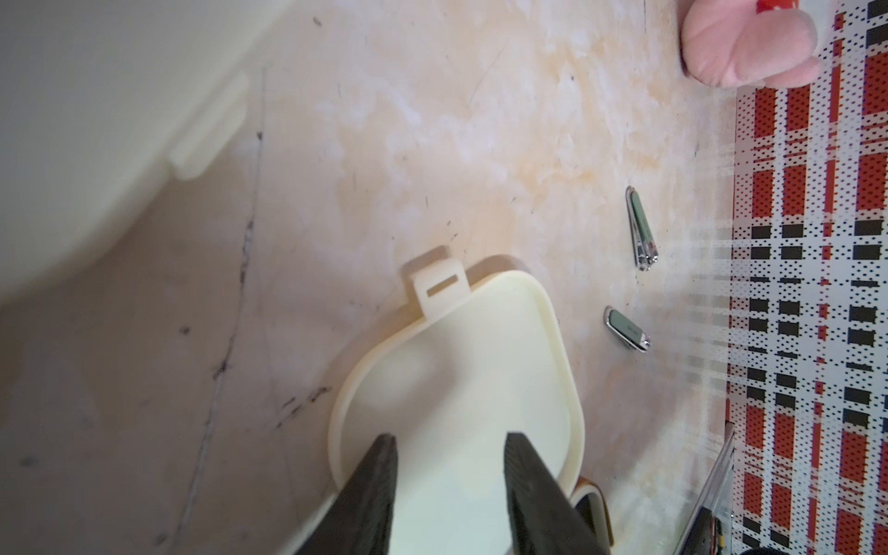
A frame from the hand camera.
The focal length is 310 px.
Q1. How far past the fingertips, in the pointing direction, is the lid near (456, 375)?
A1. Approximately 23 millimeters.

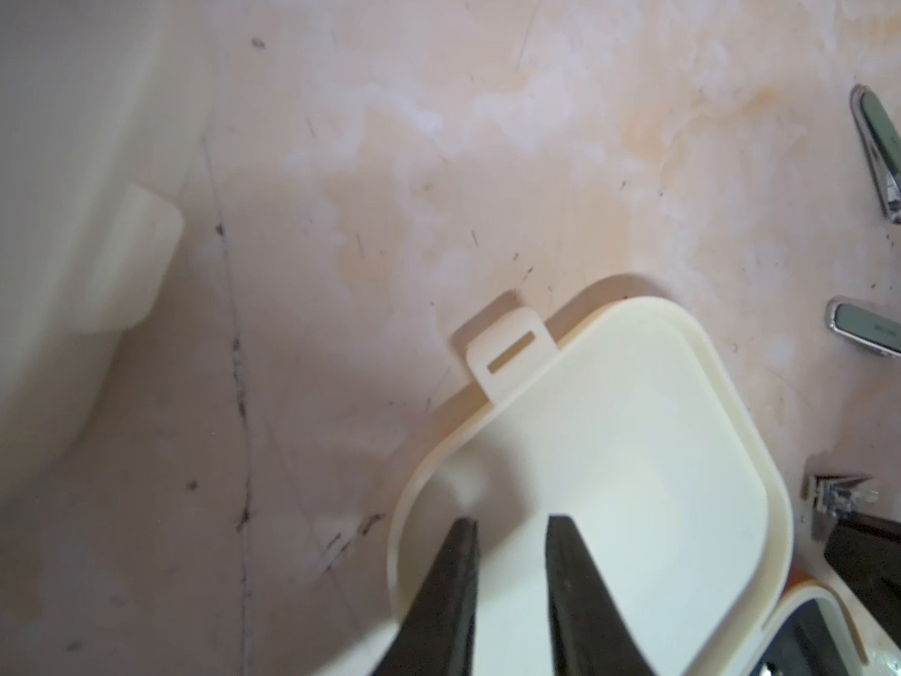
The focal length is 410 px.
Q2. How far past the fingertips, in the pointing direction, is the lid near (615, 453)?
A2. Approximately 22 millimeters.

